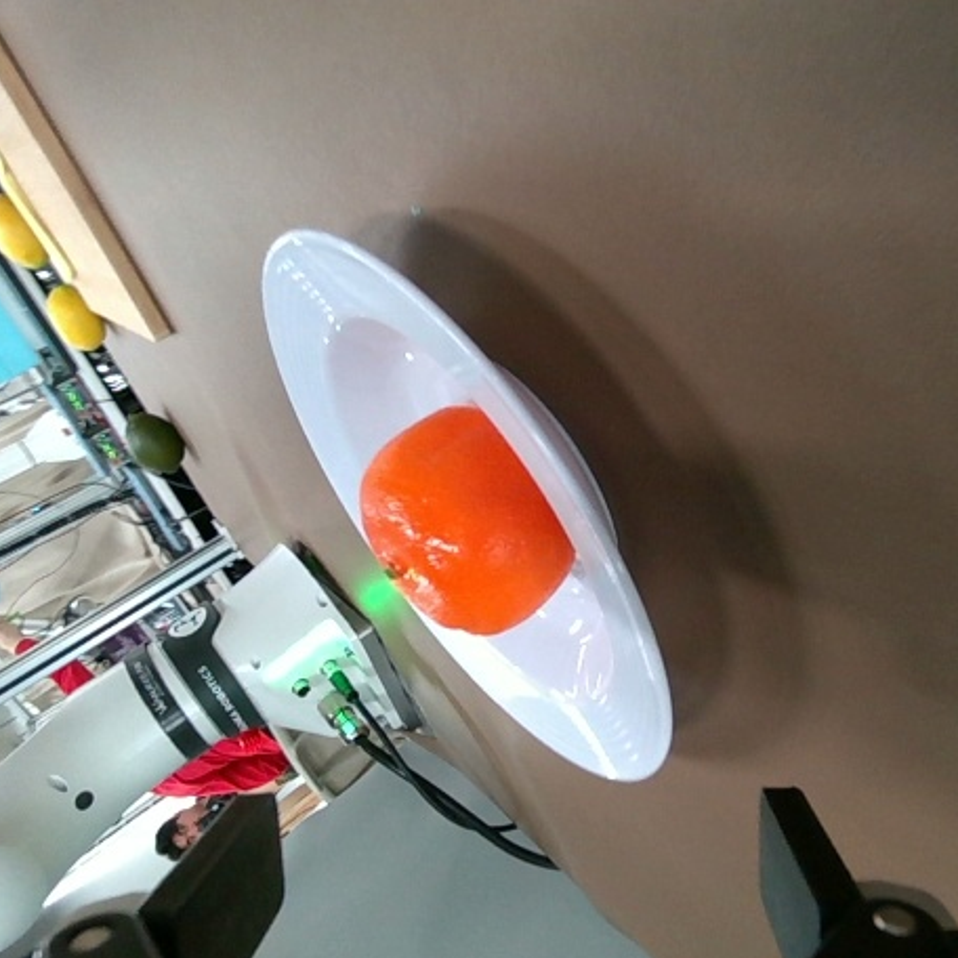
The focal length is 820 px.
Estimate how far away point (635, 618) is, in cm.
20.6
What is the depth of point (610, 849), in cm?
50.9
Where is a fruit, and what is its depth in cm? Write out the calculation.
Position in the image: (467, 532)
Edge pixels: (399, 434), (522, 619)
Size in pixels = sqrt((522 - 399)^2 + (619 - 434)^2) = 222 px
Actual size ≈ 7.0 cm
Distance = focal length * actual size / size in pixels = 820 * 7.0 / 222 = 25.9 cm
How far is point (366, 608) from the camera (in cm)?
70.9
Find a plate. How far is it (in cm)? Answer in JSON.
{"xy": [372, 356], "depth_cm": 29.6}
